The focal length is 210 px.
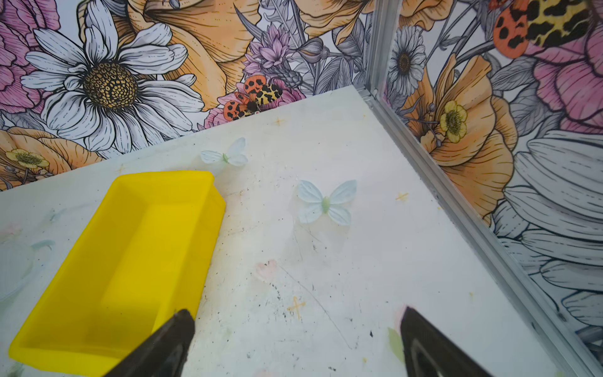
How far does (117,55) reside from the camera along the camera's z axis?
1.275ft

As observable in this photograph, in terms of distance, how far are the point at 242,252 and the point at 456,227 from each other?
324 mm

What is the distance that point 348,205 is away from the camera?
0.352 meters

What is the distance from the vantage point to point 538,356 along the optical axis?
0.224 meters

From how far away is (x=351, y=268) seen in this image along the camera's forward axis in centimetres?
29.9

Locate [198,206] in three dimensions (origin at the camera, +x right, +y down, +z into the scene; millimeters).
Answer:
(-139, 11, 300)

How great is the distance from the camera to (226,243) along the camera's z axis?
1.140 feet

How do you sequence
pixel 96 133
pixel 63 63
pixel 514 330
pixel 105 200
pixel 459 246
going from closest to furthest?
pixel 514 330 < pixel 459 246 < pixel 105 200 < pixel 63 63 < pixel 96 133

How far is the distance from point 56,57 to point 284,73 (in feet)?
1.358

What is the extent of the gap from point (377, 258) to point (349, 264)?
1.58 inches

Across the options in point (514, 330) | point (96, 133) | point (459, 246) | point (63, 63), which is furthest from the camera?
point (96, 133)

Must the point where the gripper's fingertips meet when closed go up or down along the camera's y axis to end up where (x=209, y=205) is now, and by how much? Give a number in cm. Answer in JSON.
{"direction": "up", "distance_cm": 4.0}

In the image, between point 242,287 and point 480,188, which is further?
point 480,188

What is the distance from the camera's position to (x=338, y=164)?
0.401 m

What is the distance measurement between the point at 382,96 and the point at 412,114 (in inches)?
4.48

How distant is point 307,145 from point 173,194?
26.7 centimetres

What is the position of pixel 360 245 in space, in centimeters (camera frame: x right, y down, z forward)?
(9.6, 6.6, 31.4)

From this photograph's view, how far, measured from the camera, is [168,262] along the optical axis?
34.0 centimetres

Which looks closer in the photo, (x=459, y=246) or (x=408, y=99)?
(x=459, y=246)

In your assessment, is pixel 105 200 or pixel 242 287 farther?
pixel 105 200

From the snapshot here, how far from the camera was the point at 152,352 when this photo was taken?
6.8 centimetres

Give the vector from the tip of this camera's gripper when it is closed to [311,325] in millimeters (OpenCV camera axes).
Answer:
(21, 102, 176)

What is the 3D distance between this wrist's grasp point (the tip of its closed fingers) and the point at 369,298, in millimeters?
219

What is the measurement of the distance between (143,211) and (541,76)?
1.959 ft

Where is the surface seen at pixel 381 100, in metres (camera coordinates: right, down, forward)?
(0.220, -0.234, 0.540)

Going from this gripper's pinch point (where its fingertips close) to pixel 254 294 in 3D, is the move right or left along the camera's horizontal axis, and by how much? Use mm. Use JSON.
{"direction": "left", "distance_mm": 58}

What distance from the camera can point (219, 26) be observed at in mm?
395
